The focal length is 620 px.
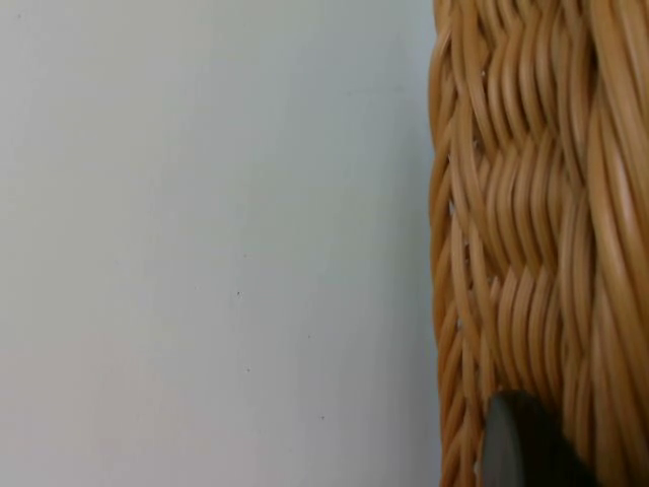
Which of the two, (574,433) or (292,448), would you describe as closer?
(574,433)

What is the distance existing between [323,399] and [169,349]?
7.6cm

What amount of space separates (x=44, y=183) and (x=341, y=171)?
0.13 m

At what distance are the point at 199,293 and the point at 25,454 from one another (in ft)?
0.26

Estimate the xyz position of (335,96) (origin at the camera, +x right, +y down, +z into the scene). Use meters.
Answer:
(0.003, -0.074, 0.293)

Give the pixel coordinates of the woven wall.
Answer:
(536, 233)

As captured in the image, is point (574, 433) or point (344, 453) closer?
point (574, 433)

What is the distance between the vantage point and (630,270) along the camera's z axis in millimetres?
94

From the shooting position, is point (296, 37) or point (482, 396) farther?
point (296, 37)

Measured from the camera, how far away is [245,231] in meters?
0.26

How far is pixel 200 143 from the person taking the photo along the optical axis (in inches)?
9.84

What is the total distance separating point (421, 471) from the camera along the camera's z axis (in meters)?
0.30

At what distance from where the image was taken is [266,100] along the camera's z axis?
27.0 centimetres

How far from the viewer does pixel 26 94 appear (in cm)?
21.4

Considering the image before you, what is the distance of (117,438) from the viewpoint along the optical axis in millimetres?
223

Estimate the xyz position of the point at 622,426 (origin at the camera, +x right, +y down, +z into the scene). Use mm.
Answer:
(43, 25, 91)

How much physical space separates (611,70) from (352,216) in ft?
0.66

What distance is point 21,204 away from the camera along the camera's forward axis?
0.21m
